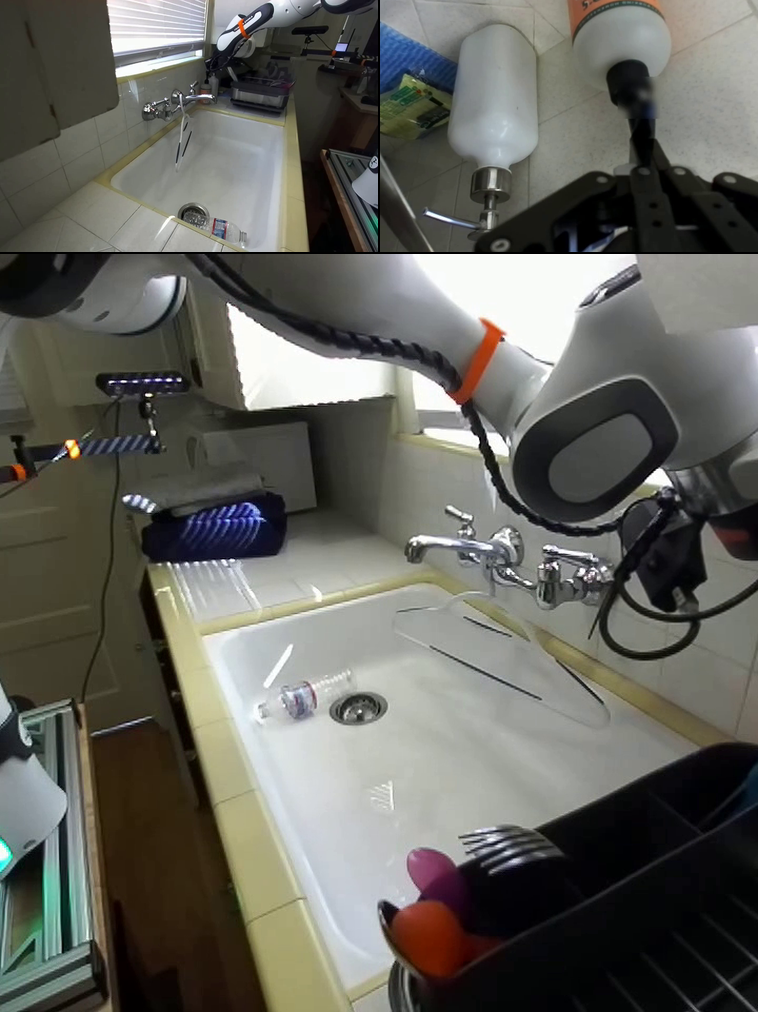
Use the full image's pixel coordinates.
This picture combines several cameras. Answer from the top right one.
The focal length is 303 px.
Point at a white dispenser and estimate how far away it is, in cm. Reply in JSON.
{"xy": [494, 96], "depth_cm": 25.2}
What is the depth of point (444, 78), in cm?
35.0
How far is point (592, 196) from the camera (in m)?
0.109
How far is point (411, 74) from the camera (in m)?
0.334
